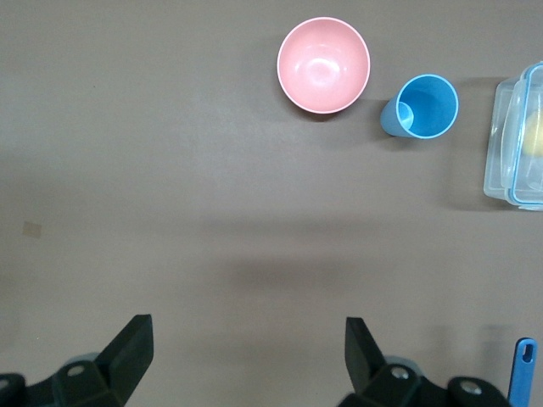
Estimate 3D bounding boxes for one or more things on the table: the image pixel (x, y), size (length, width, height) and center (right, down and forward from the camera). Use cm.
1. blue cup: [426, 107], [8.5, 8.1, 10.2], [20.6, -13.5, 48.2] cm
2. pink bowl: [323, 65], [13.4, 12.8, 4.7], [7.7, -20.6, 50.2] cm

